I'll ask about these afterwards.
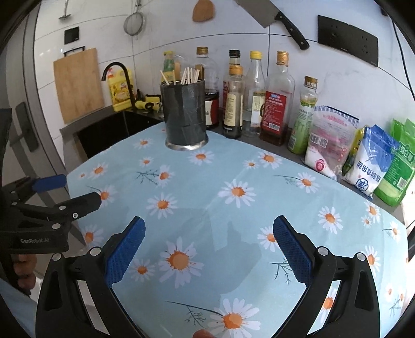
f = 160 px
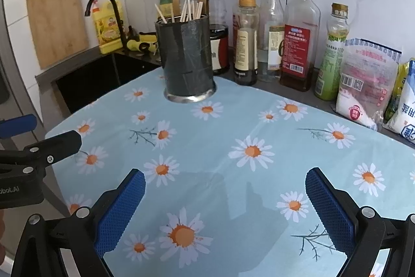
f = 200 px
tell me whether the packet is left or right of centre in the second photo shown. right
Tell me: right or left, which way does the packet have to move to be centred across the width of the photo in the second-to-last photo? left
